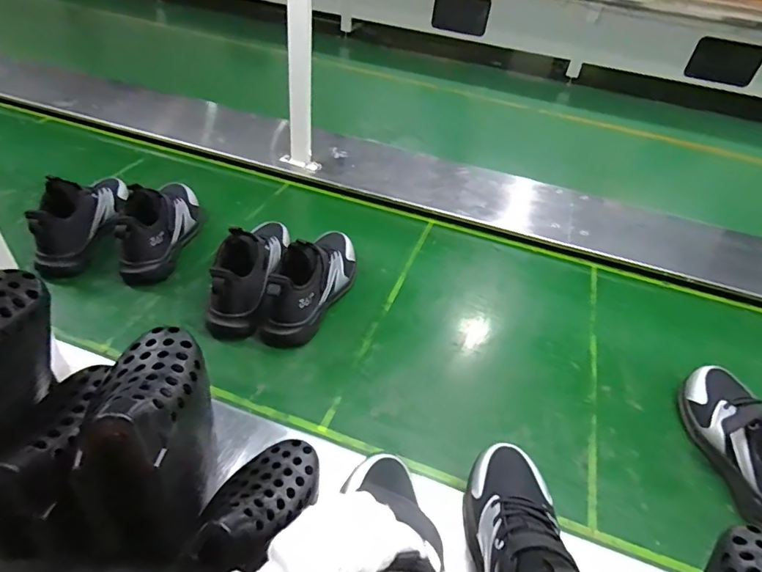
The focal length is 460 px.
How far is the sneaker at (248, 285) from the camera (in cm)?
73.9
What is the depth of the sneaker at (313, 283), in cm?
71.9
